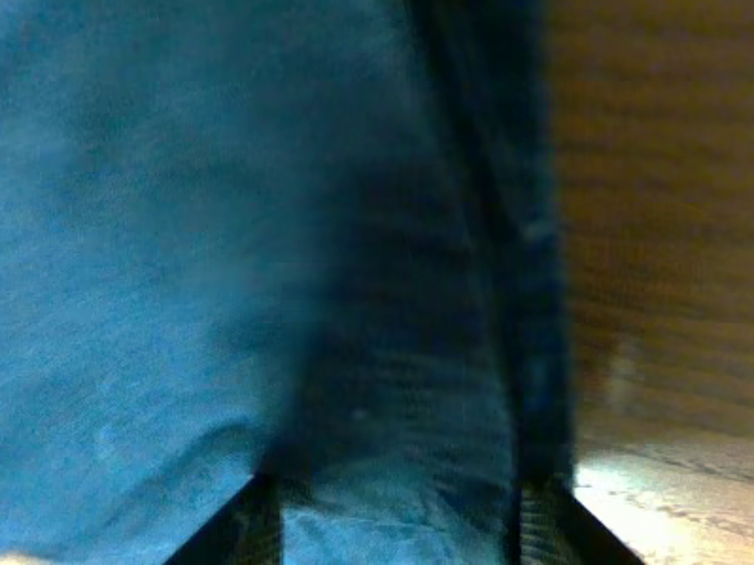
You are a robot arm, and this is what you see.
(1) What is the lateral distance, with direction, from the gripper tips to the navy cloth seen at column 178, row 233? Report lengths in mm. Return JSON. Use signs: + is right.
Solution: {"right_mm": -37}
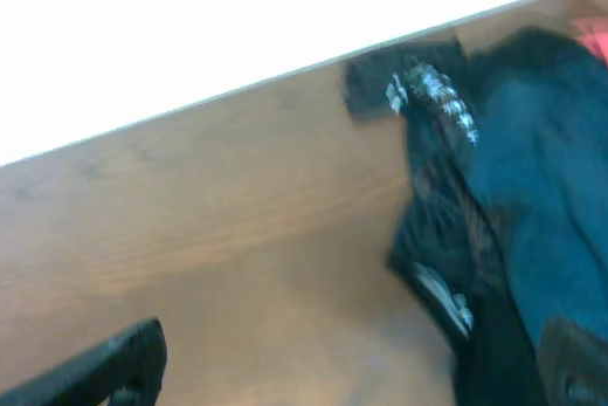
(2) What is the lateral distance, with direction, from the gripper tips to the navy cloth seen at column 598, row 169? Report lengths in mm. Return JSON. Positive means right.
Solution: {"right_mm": 254}
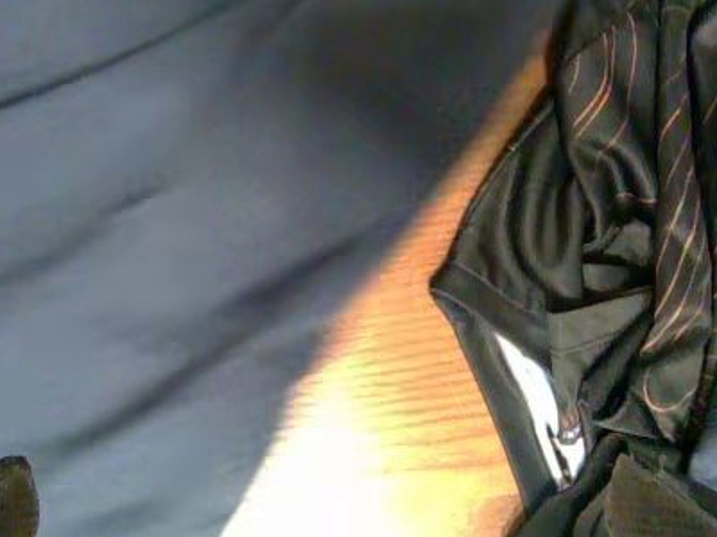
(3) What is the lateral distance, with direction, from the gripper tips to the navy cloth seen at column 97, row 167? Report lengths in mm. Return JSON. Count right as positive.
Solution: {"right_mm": -100}
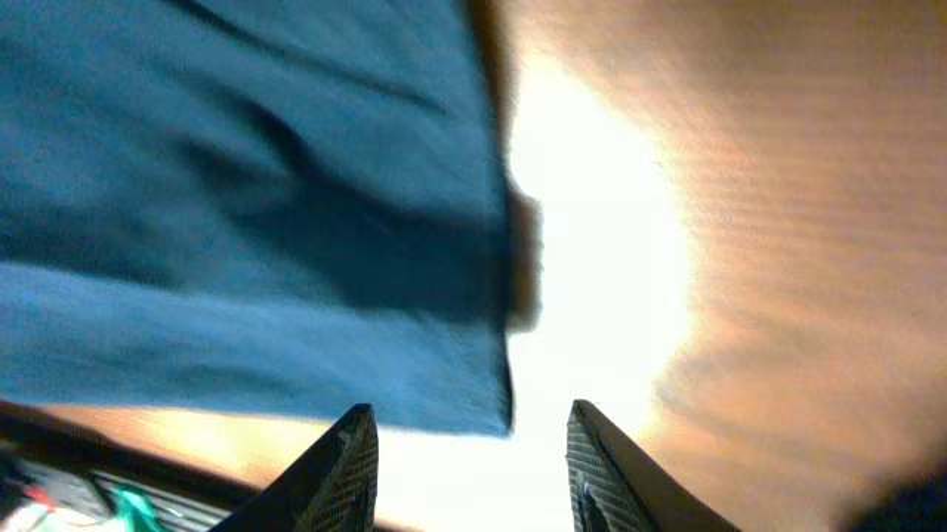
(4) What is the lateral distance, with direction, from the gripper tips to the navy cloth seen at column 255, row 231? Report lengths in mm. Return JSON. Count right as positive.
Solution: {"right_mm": -90}
